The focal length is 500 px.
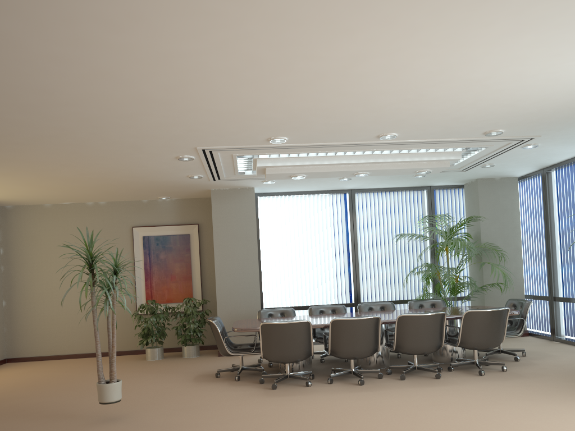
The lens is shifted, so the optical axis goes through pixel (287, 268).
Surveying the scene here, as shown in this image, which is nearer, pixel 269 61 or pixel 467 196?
pixel 269 61

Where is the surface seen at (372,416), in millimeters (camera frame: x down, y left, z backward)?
(1449, -832, -4845)

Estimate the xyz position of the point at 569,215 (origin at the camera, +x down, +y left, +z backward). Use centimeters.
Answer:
(-89, -474, -831)

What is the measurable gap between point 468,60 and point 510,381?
3.82 m

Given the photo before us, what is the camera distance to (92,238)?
5.02 m

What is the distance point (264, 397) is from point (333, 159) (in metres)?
3.37

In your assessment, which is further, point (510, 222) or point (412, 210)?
point (412, 210)

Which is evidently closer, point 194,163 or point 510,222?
point 194,163

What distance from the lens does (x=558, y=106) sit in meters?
5.20

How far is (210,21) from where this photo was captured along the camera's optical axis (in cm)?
309

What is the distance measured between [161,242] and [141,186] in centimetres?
165

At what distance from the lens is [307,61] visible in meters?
3.76

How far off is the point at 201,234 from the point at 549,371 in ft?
21.3

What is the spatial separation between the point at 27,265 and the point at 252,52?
7.88 meters

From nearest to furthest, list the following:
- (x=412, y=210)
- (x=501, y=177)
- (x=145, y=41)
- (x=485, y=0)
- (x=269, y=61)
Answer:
(x=485, y=0) → (x=145, y=41) → (x=269, y=61) → (x=501, y=177) → (x=412, y=210)

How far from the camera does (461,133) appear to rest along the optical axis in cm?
610

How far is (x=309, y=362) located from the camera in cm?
712

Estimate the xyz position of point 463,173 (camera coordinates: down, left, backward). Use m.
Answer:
(-1.68, -3.11, -8.74)

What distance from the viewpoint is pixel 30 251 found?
9630 millimetres

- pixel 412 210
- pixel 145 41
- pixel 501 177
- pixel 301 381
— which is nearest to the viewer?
pixel 145 41

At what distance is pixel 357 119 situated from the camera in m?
5.28

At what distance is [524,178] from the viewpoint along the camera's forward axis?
9.33 meters

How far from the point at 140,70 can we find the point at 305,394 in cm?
387
